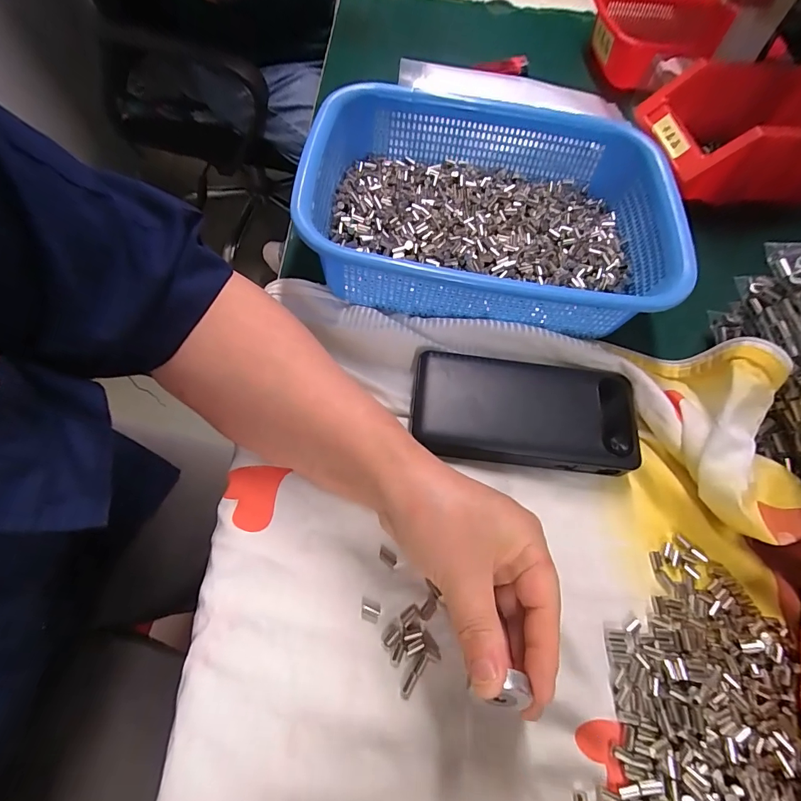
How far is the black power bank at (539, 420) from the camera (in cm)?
30.0
